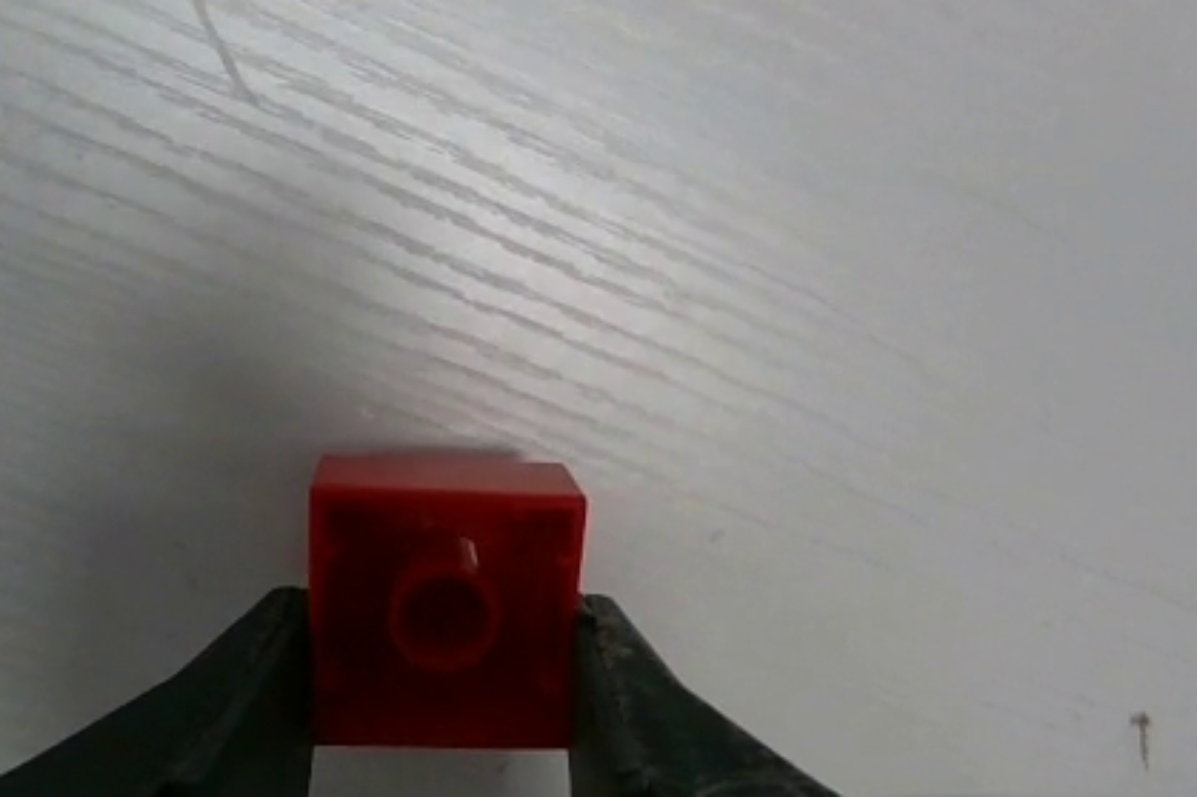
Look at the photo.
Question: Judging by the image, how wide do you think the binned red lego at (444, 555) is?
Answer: 32 millimeters

